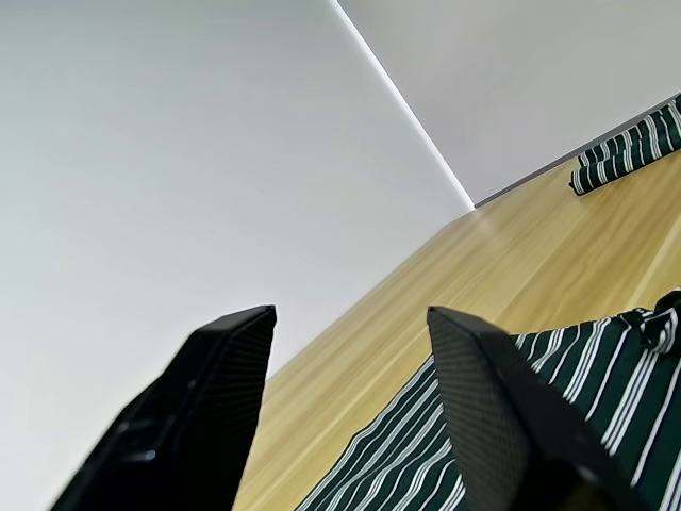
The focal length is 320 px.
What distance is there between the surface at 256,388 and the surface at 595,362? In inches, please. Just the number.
9.3
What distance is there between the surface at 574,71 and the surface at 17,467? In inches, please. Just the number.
50.7
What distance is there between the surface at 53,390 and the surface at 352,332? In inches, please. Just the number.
20.9
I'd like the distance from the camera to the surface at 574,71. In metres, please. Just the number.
0.693
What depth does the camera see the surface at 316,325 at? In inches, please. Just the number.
30.1
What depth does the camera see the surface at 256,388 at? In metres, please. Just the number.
0.086
